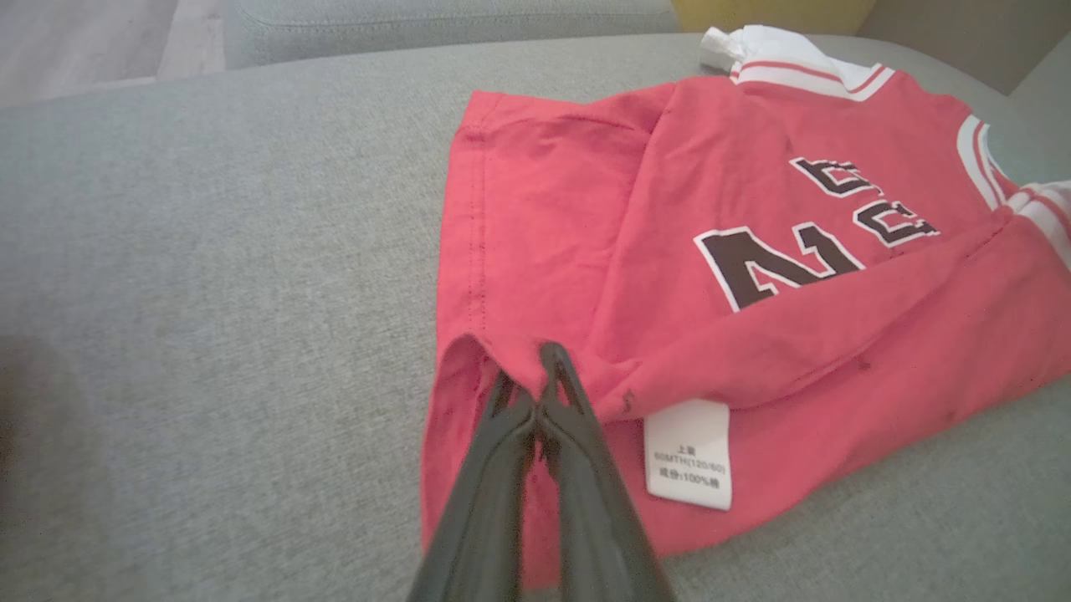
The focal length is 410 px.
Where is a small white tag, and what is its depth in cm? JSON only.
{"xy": [686, 431], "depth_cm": 12.4}
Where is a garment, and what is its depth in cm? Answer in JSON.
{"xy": [760, 231], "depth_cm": 18.3}
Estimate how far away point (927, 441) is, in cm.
15.3
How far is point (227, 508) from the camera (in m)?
0.109
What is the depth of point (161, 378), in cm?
12.5
